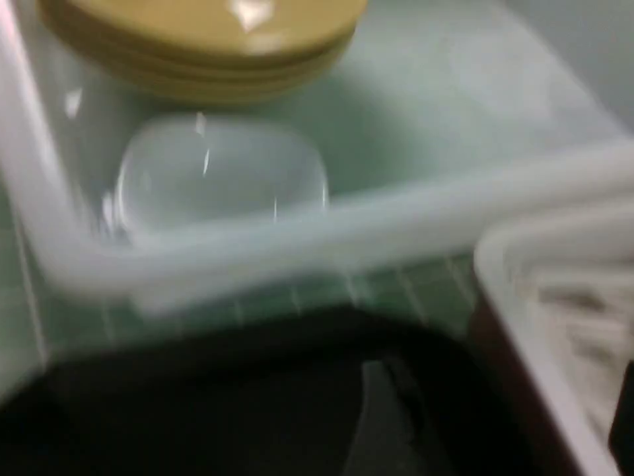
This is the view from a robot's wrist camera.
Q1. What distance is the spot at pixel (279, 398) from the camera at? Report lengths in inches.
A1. 14.2 inches

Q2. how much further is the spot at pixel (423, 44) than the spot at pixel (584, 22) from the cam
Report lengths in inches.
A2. 3.3 inches

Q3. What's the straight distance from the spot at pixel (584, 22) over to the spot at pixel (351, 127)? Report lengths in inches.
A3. 8.6 inches

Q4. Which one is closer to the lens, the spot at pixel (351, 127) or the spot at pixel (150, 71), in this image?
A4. the spot at pixel (150, 71)

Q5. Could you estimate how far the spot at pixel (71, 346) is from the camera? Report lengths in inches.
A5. 14.2 inches

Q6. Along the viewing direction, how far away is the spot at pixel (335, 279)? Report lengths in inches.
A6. 16.5 inches

